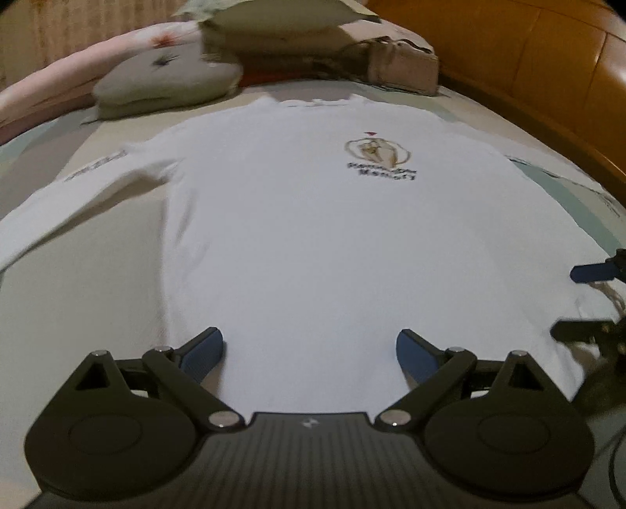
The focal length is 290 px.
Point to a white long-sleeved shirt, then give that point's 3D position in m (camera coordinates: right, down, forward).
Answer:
[321,234], at (0.008, -0.021, 0.209)

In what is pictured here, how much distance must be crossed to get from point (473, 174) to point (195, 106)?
47.6 centimetres

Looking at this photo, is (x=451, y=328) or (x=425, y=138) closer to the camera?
(x=451, y=328)

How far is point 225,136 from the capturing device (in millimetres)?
335

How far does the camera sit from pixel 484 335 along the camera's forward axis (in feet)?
0.51

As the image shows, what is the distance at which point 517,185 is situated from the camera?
0.31m

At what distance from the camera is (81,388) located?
0.06m

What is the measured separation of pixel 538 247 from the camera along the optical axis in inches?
8.73

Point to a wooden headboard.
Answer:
(548,78)

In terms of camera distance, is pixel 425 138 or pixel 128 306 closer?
pixel 128 306

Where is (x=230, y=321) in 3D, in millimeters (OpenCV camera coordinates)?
(-44, 32, 155)

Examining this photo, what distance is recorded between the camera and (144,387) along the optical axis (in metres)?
0.08

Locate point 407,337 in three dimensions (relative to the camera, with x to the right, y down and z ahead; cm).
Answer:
(4.7, 3.5, 13.2)

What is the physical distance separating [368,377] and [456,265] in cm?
11.4

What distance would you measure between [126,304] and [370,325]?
5.86 inches

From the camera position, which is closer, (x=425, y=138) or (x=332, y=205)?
(x=332, y=205)

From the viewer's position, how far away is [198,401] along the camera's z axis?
2.60 inches

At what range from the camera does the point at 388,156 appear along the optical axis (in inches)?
12.35

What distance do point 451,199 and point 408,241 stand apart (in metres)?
0.10
